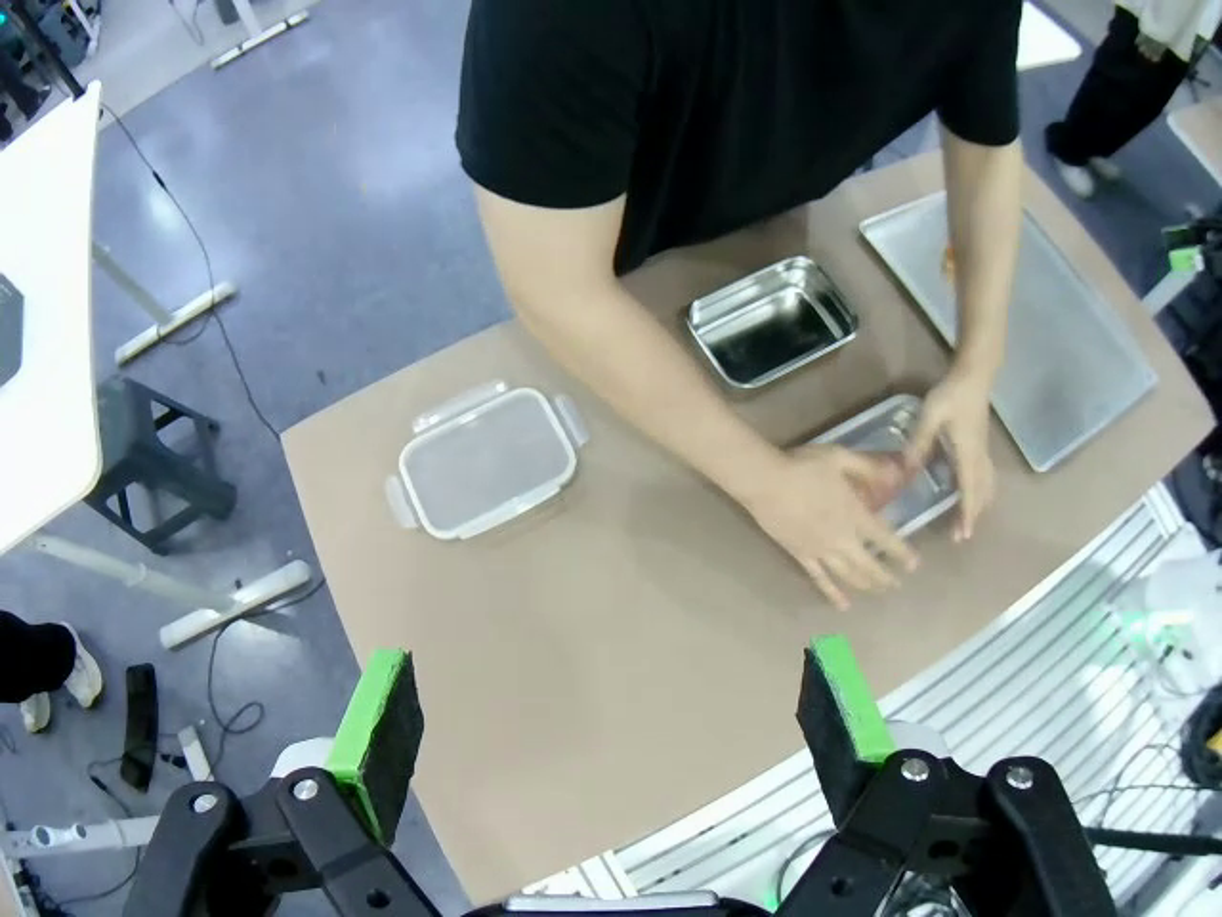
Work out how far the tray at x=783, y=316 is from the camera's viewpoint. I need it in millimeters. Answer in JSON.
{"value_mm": 827}
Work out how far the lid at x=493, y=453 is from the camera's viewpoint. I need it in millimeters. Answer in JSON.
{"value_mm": 771}
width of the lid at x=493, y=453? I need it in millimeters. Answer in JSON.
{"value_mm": 210}
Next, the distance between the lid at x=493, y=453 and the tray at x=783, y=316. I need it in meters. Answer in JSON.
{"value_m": 0.391}
